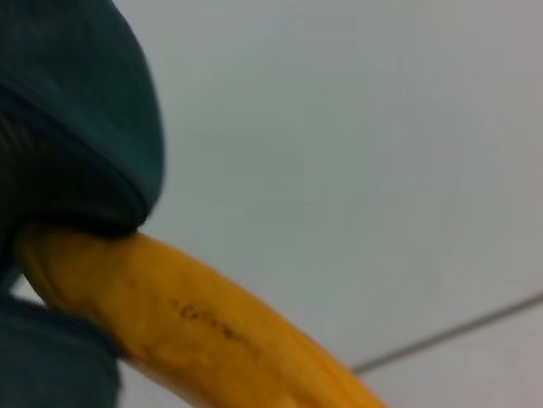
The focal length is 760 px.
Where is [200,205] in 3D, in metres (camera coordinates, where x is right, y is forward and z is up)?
(-0.039, 0.409, -0.001)

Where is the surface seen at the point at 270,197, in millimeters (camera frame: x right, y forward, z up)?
(-1, 392, 3)

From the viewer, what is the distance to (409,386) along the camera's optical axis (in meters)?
0.33

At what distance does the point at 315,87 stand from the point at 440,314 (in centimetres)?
13.5

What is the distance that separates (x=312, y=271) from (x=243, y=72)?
0.12 metres

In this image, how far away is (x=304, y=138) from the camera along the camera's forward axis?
392 millimetres

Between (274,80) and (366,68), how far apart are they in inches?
2.04

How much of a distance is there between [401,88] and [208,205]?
117 mm

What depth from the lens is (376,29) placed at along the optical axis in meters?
0.39

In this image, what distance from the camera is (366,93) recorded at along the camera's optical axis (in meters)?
0.38

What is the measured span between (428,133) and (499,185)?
0.04m

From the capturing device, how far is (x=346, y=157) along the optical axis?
14.92 inches

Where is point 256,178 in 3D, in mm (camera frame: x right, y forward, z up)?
(-8, 398, 13)

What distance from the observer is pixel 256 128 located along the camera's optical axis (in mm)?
407

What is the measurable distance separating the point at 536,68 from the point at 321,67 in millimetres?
105

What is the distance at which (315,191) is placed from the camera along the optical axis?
1.250 ft

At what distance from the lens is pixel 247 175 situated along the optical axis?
40.1 cm

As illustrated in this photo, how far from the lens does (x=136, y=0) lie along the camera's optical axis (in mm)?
471
